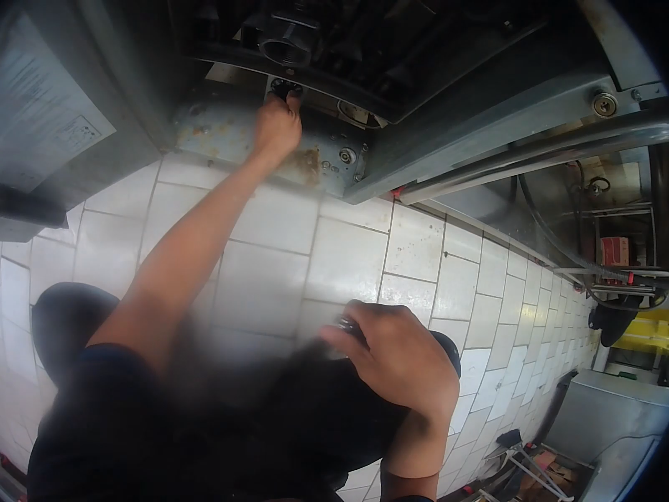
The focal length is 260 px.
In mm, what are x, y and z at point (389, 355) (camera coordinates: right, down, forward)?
(46, 85, 196)

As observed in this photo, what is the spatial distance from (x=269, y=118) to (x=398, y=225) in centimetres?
46.5

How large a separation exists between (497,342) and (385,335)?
36.65 inches

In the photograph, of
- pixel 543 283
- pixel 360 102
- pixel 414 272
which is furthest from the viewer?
pixel 543 283

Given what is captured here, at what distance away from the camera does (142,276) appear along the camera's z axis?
214 mm

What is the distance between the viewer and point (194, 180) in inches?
20.20

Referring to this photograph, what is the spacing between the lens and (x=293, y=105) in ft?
1.112

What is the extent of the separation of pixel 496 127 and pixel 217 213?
0.304m

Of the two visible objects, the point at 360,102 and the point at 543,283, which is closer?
the point at 360,102

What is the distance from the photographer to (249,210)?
565 millimetres

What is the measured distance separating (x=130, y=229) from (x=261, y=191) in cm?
33.4

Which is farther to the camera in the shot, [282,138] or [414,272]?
[414,272]

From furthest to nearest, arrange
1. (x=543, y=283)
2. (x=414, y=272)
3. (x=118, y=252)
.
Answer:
(x=543, y=283)
(x=414, y=272)
(x=118, y=252)

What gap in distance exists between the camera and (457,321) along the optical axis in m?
0.758

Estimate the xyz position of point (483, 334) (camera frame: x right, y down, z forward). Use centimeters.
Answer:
(56.3, 30.3, 80.7)

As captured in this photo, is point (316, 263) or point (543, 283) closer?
point (316, 263)

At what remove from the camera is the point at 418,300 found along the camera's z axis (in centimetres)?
70.7

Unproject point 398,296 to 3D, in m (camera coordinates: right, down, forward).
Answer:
(0.177, 0.123, 0.688)

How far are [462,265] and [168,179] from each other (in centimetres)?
87.1

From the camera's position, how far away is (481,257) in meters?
0.801

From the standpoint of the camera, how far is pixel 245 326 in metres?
0.535

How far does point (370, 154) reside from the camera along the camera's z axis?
0.480 m

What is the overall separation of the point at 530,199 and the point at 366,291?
24.10 inches
